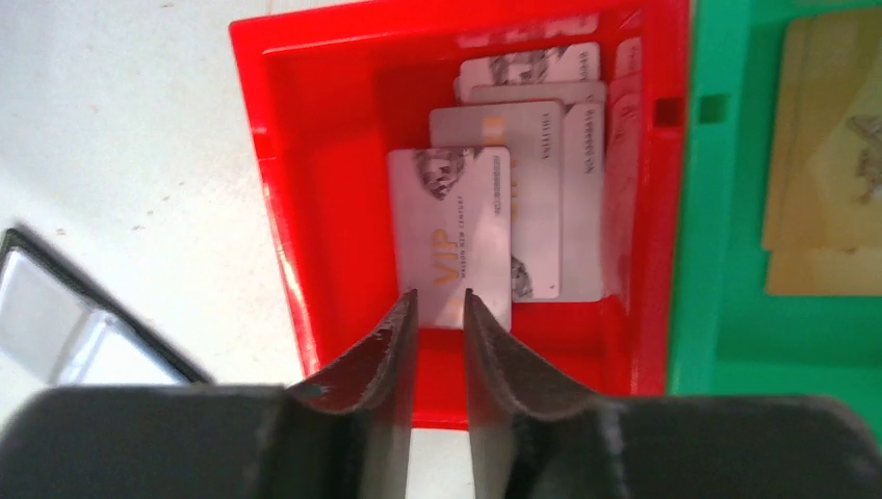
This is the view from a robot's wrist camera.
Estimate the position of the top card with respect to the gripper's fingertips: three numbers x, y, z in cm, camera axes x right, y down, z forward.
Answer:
0.5, -2.6, 5.4
